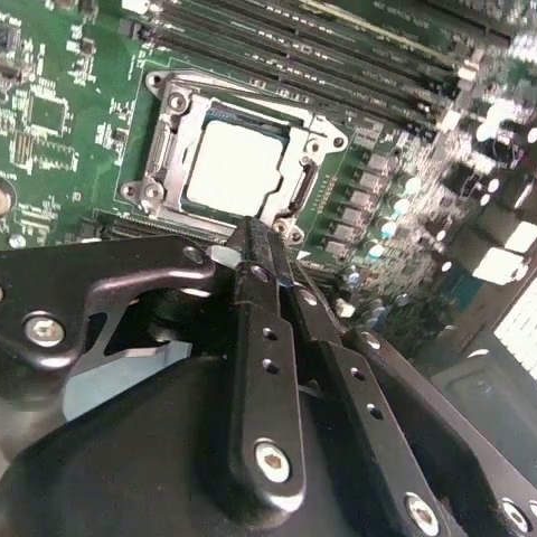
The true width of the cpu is 4.4 centimeters.
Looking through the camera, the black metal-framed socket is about 21.5 centimeters away.
